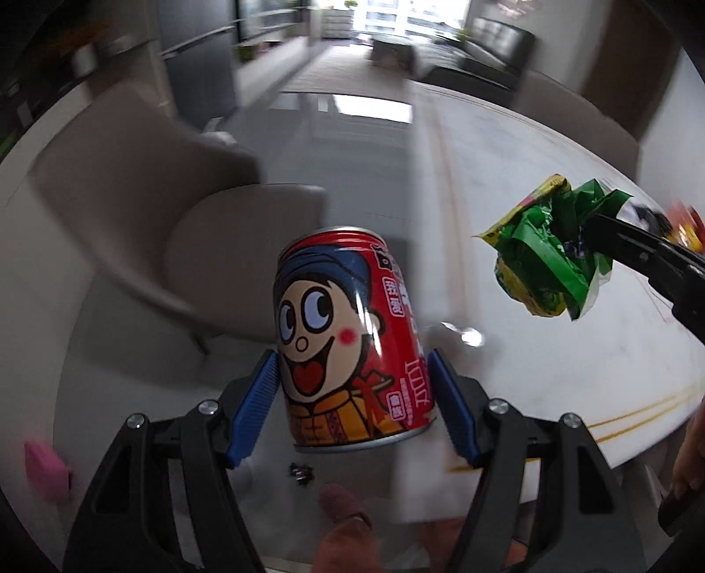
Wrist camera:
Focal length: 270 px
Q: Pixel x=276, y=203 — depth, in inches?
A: 26.1 inches.
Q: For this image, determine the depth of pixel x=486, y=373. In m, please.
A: 0.200 metres.
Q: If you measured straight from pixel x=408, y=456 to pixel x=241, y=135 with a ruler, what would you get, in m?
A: 2.045 metres.
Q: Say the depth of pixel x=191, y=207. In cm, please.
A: 64.1 centimetres.
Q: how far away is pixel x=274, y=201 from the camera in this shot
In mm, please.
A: 669 millimetres.
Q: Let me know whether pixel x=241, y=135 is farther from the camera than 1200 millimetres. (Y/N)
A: Y.
